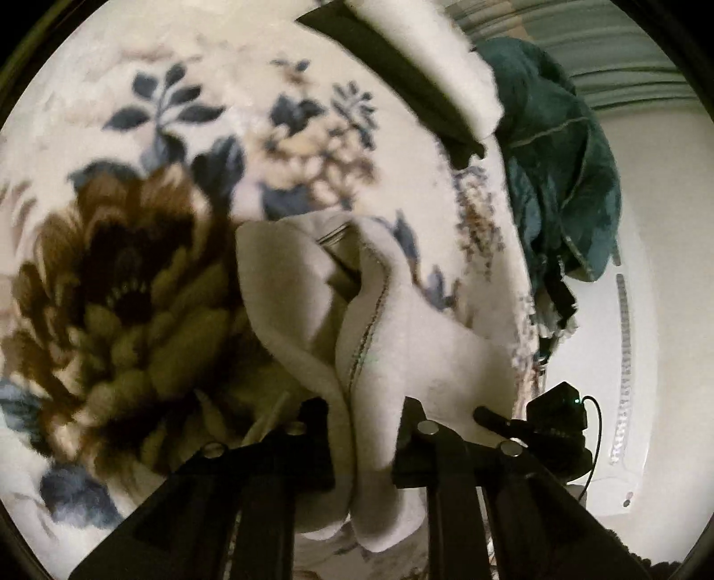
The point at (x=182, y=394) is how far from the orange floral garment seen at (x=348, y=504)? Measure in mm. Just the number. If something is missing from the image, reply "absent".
absent
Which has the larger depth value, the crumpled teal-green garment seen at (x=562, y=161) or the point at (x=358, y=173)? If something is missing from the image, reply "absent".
crumpled teal-green garment seen at (x=562, y=161)
